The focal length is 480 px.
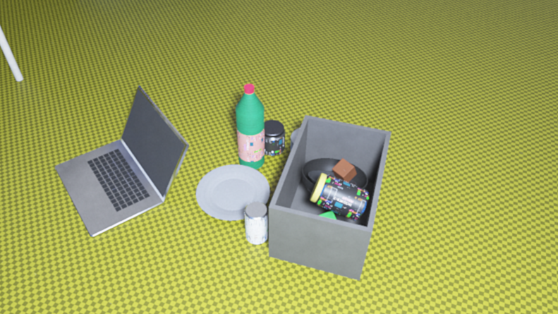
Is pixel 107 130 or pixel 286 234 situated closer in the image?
pixel 286 234

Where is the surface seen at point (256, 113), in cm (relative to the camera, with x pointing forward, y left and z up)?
(143.2, 6.8, 13.0)

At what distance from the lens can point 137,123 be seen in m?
1.59

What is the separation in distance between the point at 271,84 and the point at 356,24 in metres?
0.63

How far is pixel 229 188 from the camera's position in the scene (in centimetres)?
152.7

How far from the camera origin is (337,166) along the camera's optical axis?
1384 millimetres

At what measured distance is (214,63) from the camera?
204.0 centimetres

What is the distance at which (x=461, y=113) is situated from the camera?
1819 millimetres

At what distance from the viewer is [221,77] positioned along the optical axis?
1.97 m

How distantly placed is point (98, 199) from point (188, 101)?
1.814 feet

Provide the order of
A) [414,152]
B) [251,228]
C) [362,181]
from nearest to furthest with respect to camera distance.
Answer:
1. [251,228]
2. [362,181]
3. [414,152]

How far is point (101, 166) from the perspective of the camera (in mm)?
1574

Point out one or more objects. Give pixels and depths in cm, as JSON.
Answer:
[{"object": "jar", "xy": [274, 137], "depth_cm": 158.1}, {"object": "laptop", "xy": [125, 169], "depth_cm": 156.8}, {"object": "can", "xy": [256, 222], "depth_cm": 130.4}, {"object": "cube", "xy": [344, 171], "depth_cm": 136.9}]

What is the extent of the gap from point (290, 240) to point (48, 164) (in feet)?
2.97

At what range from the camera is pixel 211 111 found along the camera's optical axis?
5.939ft

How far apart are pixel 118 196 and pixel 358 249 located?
2.518ft

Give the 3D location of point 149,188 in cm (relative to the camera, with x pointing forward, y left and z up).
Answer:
(151.2, 41.7, -10.0)

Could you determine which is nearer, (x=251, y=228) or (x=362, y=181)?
(x=251, y=228)
